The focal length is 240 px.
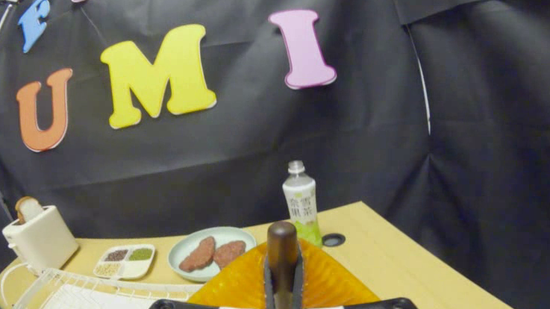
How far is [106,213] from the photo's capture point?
0.64m

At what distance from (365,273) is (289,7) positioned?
2.805 feet

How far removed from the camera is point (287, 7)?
25.56 inches

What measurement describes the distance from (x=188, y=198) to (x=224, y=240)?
0.715 ft

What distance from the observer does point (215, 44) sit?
638 mm

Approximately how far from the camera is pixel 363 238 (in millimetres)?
458

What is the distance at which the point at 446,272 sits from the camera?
10.67 inches

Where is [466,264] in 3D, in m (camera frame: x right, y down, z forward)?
(0.719, 0.494, 0.590)

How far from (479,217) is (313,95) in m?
0.75

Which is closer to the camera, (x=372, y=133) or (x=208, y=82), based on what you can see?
(x=208, y=82)

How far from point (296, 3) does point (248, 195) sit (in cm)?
74.4

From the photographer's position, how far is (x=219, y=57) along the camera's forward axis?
649mm

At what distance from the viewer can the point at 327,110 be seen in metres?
0.73

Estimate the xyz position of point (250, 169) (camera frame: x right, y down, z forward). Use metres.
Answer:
(-0.074, 0.053, 0.718)

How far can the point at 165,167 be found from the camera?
0.67 m

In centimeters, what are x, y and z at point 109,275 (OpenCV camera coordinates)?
(-37.4, 31.1, 36.7)

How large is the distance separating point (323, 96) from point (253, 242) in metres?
0.52

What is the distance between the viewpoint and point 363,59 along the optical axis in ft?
2.34

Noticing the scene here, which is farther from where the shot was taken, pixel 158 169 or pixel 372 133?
pixel 372 133

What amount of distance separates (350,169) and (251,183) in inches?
12.88
